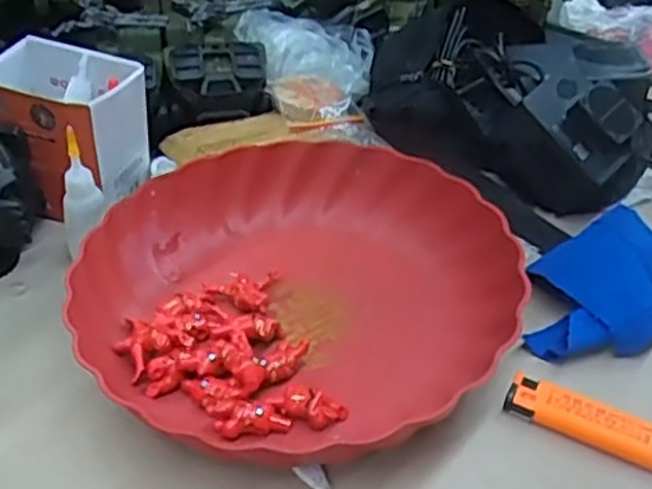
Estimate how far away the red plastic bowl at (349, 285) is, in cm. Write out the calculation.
Edge pixels: (64, 302), (526, 302)
Physical size ~ 26.8 cm
Apparent size = 526 - 64 = 462 px
Focal length ~ 780 px
Depth = focal length * physical size / apparent size = 780 * 26.8 / 462 = 45.2 cm
